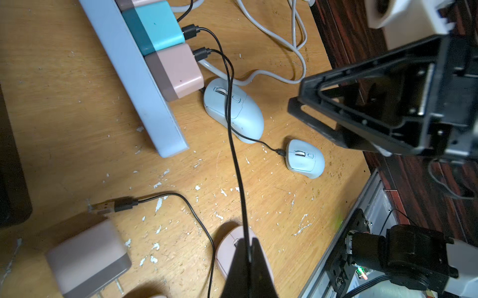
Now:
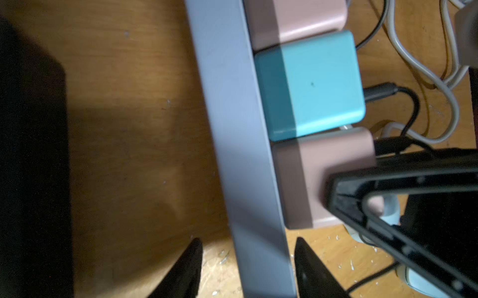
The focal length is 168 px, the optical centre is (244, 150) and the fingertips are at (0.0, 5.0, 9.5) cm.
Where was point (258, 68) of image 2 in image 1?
[124, 18]
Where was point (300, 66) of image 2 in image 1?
[146, 16]
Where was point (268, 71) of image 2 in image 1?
[130, 18]
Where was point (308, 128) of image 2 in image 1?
[159, 45]
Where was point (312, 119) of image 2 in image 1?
[159, 40]
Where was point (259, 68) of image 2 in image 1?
[125, 17]
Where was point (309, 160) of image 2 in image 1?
[163, 57]
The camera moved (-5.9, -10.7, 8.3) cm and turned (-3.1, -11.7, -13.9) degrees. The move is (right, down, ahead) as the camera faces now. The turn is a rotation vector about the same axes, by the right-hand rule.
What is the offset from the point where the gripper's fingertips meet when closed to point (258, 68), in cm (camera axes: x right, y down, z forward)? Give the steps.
Match in image 1: (124, 18)
Lens distortion: small, but non-square pixels can throw off triangulation
Depth by eye ≈ 8.2 cm
Right of the camera ≈ 0.7 cm
Down from the camera ≈ -3.8 cm
Offset = (right, down, depth) − fingertips = (0.7, -3.8, 8.2) − (0.0, 5.0, 9.5) = (0.7, -8.8, -1.3) cm
Between the fingers? no
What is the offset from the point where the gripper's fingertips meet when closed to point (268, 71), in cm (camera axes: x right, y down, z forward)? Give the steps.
Match in image 1: (130, 18)
Lens distortion: small, but non-square pixels can throw off triangulation
Depth by eye ≈ 8.2 cm
Right of the camera ≈ 1.2 cm
Down from the camera ≈ -3.6 cm
Offset = (right, down, depth) − fingertips = (1.2, -3.6, 8.2) − (0.0, 5.0, 9.5) = (1.2, -8.6, -1.3) cm
Between the fingers? no
